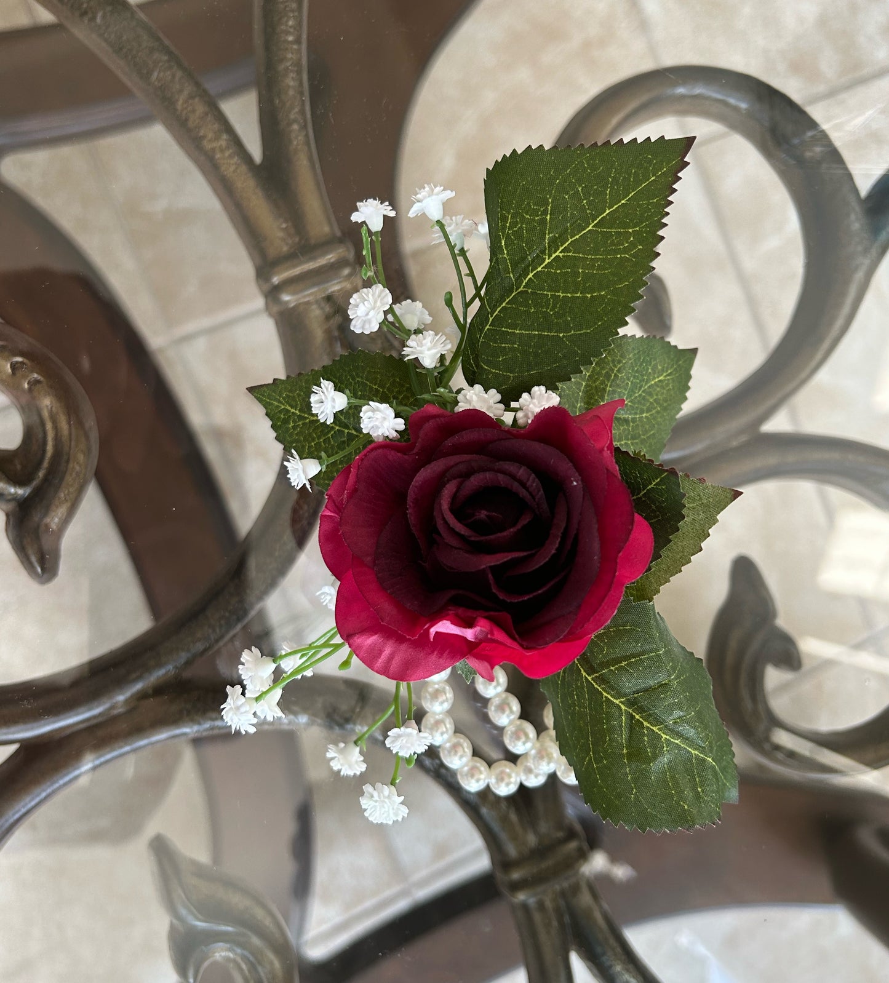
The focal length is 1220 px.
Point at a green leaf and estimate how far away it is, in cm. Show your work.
Location: (566, 256)
Edge pixels: (496, 387), (629, 141)
Apparent span = sqrt((629 - 496)**2 + (387 - 141)**2) = 280 px
Actual span ~ 6.8 cm
Distance = focal length * actual span / apparent span = 1220 * 6.8 / 280 = 29.6 cm
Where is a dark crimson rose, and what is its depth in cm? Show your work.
Location: (482, 542)
Edge pixels: (340, 583), (629, 501)
Apparent span = sqrt((629 - 340)**2 + (583 - 501)**2) = 300 px
Actual span ~ 6.4 cm
Distance = focal length * actual span / apparent span = 1220 * 6.4 / 300 = 26.0 cm
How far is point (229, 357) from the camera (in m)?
0.409
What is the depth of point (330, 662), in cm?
39.0
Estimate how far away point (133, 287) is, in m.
0.406
